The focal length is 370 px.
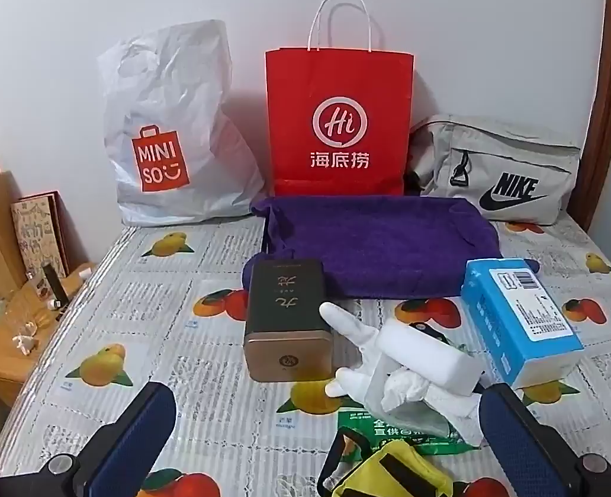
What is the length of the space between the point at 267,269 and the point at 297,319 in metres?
0.083

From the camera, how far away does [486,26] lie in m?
0.552

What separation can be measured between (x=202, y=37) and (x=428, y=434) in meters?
0.543

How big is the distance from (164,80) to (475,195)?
1.753ft

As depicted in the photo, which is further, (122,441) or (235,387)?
(235,387)

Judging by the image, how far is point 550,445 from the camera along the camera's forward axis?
0.200ft

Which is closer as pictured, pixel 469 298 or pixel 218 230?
pixel 469 298

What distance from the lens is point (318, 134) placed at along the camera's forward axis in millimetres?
569

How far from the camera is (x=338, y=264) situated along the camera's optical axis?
1.625ft

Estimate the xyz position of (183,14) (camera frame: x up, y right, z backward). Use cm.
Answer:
(44.4, -23.3, -55.6)

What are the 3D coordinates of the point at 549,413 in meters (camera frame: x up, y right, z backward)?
(-0.165, 0.250, -0.284)

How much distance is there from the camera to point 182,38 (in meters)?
0.420

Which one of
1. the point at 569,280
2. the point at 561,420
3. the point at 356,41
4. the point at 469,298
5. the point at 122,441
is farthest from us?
the point at 356,41

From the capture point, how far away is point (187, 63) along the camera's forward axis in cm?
44.4

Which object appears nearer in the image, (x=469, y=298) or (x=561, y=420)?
(x=561, y=420)

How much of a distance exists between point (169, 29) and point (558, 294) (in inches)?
26.26

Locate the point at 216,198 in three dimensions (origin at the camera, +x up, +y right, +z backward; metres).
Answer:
(0.081, -0.143, -0.570)

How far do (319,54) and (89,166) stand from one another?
56.0 centimetres

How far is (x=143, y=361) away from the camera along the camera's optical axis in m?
0.361

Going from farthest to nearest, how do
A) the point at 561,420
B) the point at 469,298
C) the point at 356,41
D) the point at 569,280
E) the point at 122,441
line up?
the point at 356,41 → the point at 569,280 → the point at 469,298 → the point at 561,420 → the point at 122,441

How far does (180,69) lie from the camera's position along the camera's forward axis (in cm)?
44.6

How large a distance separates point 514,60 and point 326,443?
2.478ft

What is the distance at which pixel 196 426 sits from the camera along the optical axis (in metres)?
0.297
